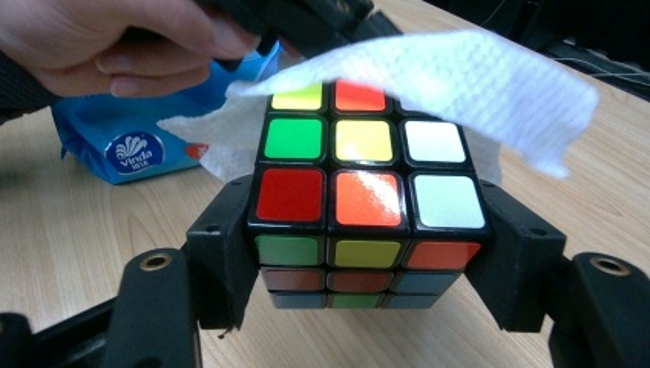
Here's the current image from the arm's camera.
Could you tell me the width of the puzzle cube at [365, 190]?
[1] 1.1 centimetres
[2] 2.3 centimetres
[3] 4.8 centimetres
[3] 4.8 centimetres
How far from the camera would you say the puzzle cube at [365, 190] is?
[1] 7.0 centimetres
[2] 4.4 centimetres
[1] 7.0 centimetres
